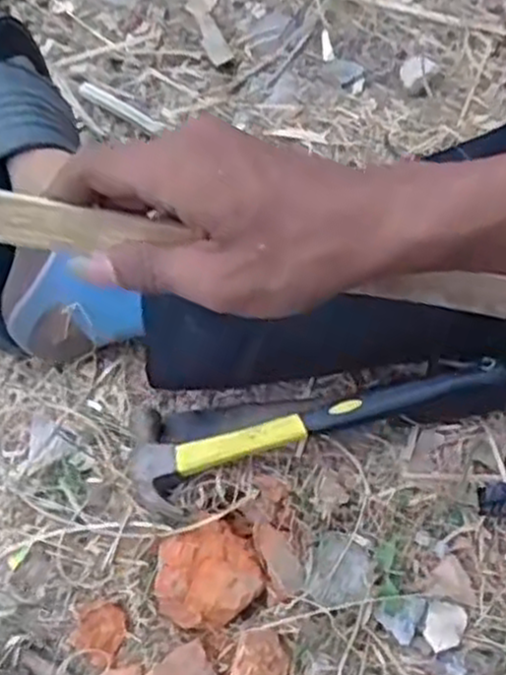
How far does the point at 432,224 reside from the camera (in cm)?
29.3

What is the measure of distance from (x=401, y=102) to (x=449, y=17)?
10.7cm

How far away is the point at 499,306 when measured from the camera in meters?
0.37

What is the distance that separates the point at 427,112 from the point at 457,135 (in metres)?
0.04

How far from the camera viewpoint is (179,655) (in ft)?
1.58

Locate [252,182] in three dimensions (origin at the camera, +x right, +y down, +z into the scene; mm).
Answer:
(1, -55, 296)

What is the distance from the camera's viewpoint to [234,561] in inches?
19.41

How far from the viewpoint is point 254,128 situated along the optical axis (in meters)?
0.71

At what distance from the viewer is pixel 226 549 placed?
1.632 ft

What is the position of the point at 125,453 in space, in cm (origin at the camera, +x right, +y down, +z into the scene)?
(-9.3, 8.7, 56.2)

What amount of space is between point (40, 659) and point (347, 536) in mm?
229

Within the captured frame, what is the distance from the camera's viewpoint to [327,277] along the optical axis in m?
0.30

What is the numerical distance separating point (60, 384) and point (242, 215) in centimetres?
36.0

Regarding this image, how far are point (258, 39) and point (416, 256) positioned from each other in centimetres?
51.7

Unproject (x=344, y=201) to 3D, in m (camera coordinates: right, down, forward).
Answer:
(0.035, -0.049, 0.296)

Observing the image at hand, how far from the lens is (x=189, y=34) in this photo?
0.79m

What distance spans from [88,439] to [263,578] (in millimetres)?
175

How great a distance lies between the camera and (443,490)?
0.51 meters
